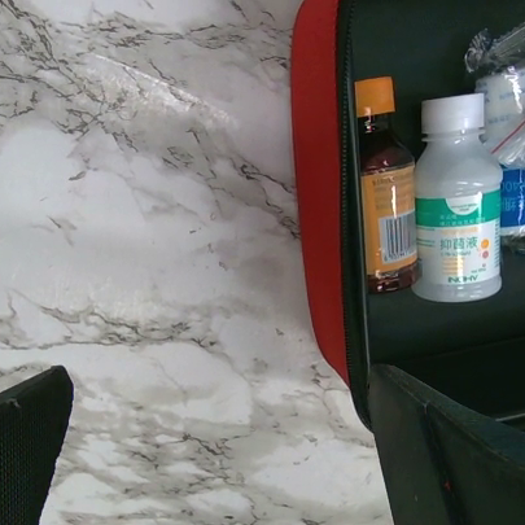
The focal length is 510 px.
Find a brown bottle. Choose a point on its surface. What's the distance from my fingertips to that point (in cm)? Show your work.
Where the fingertips would meet: pixel (219, 377), depth ≈ 14.9 cm
Brown bottle: pixel (388, 196), depth ≈ 23.8 cm
Ahead = object depth - fingertip depth = 23.8 - 14.9 = 8.9 cm
Right of the fingertips ≈ 7.5 cm
Down from the fingertips ≈ -7.4 cm
Distance = sqrt(ahead^2 + right^2 + down^2) = sqrt(8.9^2 + 7.5^2 + (-7.4)^2) = 13.8 cm
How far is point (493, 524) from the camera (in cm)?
7.9
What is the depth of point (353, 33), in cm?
25.3
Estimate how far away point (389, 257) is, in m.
0.25
